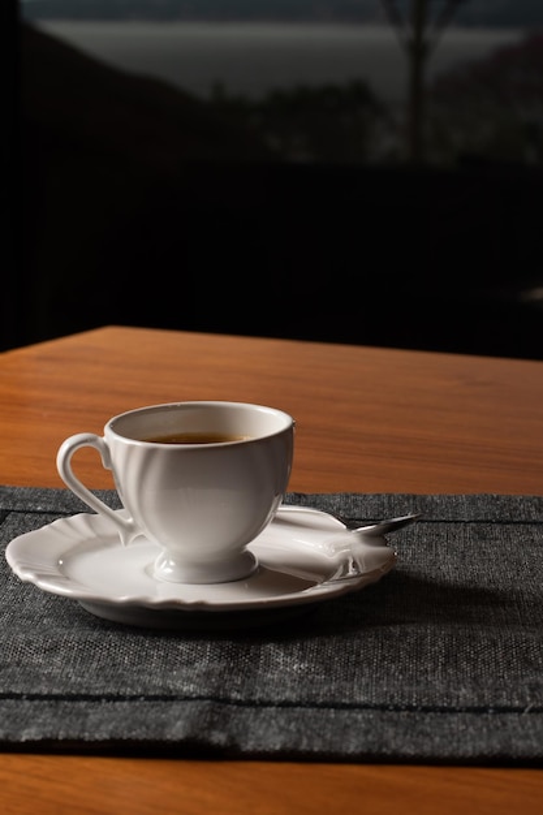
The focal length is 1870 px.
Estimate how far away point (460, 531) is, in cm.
90.1
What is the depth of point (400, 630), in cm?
76.6
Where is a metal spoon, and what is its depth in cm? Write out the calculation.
Position in the image: (358, 552)
Edges: (323, 583), (418, 512)
Size in the image = √((418 - 323)² + (583 - 512)²) = 119 px
Real size ≈ 5.3 cm
Distance from the camera = focal length · real size / size in the image = 1870 · 5.3 / 119 = 83.3 cm
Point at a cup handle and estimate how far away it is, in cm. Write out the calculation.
Position in the image: (83, 491)
Edges: (68, 438), (128, 543)
Size in the image = √((128 - 68)² + (543 - 438)²) = 121 px
Real size ≈ 5.4 cm
Distance from the camera = focal length · real size / size in the image = 1870 · 5.4 / 121 = 83.5 cm
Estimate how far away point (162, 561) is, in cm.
81.1
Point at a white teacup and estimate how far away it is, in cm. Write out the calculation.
Position in the image: (192, 482)
Edges: (59, 471), (285, 487)
Size in the image = √((285 - 59)² + (487 - 471)²) = 227 px
Real size ≈ 9.7 cm
Distance from the camera = focal length · real size / size in the image = 1870 · 9.7 / 227 = 79.9 cm
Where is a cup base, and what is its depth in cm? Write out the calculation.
Position in the image: (205, 569)
Edges: (153, 572), (257, 566)
Size in the image = √((257 - 153)² + (572 - 566)²) = 104 px
Real size ≈ 4.5 cm
Distance from the camera = focal length · real size / size in the image = 1870 · 4.5 / 104 = 80.9 cm
